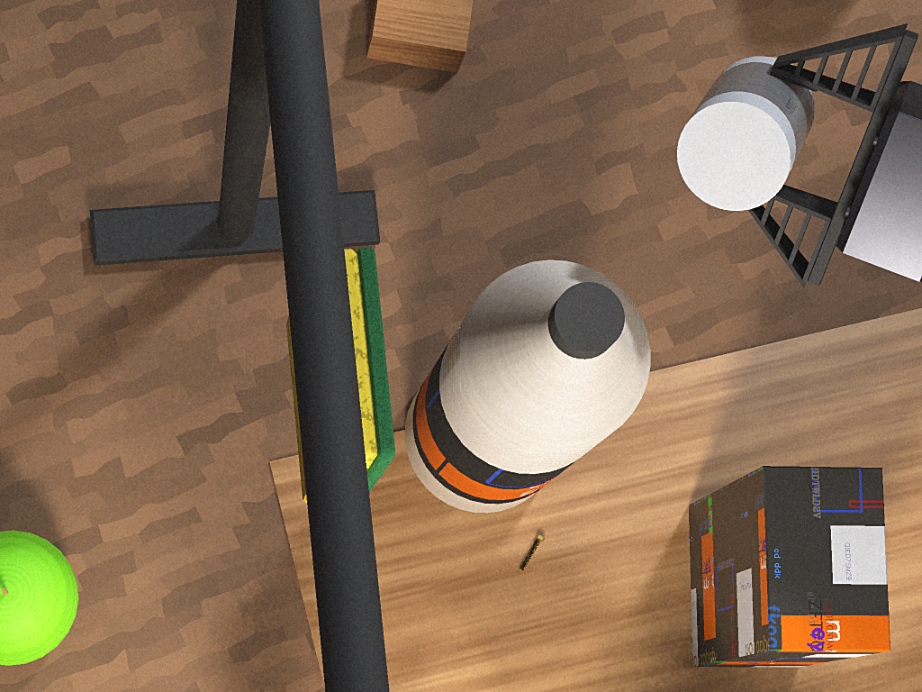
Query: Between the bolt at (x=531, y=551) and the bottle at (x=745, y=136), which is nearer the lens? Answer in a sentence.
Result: When the bottle at (x=745, y=136) and the bolt at (x=531, y=551) are compared by distance to the camera, the closer is the bottle.
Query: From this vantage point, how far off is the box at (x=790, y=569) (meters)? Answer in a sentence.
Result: The distance between the lens and the box at (x=790, y=569) is 1.027 metres.
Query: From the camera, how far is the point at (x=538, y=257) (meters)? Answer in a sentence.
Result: The scene depth at the point at (x=538, y=257) is 1.206 metres.
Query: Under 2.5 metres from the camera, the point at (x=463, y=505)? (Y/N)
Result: Y.
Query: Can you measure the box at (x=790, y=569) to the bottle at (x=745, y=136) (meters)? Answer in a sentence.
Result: The real-world distance between the box at (x=790, y=569) and the bottle at (x=745, y=136) is approximately 0.261 metres.
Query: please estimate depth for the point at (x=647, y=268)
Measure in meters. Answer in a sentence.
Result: The camera sees the point at (x=647, y=268) at a depth of 1.213 metres.
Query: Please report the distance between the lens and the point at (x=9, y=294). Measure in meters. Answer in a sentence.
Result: Seen from the camera, the point at (x=9, y=294) lies at a depth of 1.160 metres.
